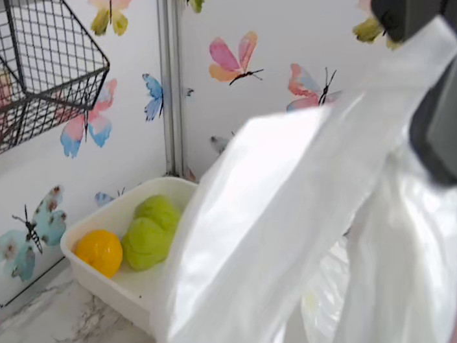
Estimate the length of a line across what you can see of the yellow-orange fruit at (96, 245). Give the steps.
True size ≈ 6.5 cm
Opposite edges: (83, 236), (121, 263)
Size in the image = √((121 - 83)² + (263 - 236)²) = 47 px
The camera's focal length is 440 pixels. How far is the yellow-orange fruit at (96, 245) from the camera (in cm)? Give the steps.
Distance = focal length × true size / size in the image = 440 × 6.5 / 47 = 60.9 cm
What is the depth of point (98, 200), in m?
0.79
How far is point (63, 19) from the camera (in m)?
0.61
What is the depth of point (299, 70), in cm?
76.1
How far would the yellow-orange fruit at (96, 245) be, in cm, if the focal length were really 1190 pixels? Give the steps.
Distance = focal length × true size / size in the image = 1190 × 6.5 / 47 = 164.6 cm
